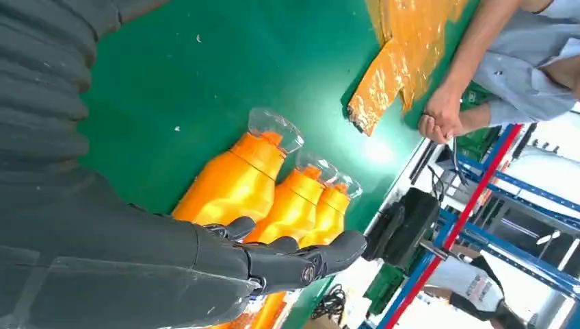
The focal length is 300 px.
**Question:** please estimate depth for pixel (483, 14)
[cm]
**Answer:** 63.3 centimeters

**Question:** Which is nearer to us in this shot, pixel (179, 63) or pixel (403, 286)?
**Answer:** Pixel (179, 63)

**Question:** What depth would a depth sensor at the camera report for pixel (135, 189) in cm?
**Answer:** 25.4 centimeters

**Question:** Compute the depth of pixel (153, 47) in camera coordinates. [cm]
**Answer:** 21.3 centimeters

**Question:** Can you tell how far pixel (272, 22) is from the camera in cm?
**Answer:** 27.9 centimeters

